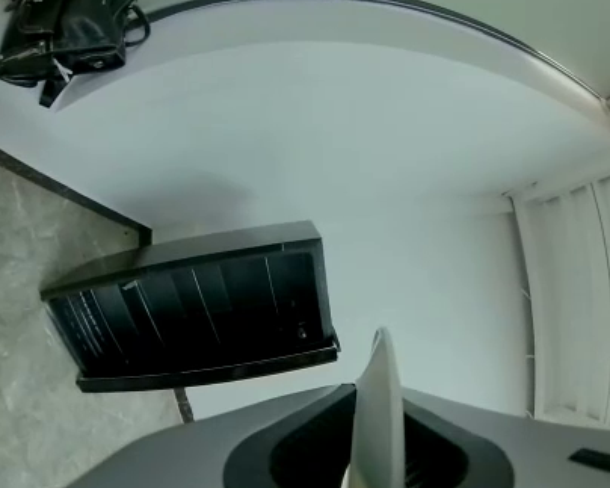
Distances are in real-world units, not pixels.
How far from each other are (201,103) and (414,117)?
2.134 ft

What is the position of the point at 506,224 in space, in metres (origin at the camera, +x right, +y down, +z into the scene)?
(1.670, -0.213, 1.452)

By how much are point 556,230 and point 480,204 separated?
70.3 centimetres

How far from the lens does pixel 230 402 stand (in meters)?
1.261

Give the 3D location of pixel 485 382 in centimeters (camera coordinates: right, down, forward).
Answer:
(133.4, 106.8, 118.9)

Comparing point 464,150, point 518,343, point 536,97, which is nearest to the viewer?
point 536,97

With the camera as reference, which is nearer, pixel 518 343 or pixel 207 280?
pixel 207 280

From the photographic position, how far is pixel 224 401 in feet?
4.148

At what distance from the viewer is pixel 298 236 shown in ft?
2.232

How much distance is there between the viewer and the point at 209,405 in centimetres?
126.0

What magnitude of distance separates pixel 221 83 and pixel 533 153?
1.430 metres

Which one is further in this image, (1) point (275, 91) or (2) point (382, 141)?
(2) point (382, 141)

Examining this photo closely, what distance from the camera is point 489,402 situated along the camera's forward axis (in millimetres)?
1146

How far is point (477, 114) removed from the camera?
0.617 m

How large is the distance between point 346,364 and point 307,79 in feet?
4.642

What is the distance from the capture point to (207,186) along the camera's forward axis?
3.331ft

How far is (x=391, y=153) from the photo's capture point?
0.897m

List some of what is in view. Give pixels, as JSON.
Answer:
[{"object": "plate", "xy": [376, 411]}]
